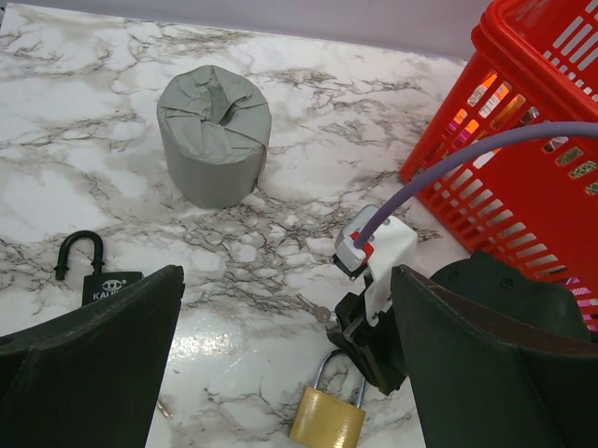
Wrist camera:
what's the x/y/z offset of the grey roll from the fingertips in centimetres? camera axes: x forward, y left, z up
(18.8, 7.3, 12.0)
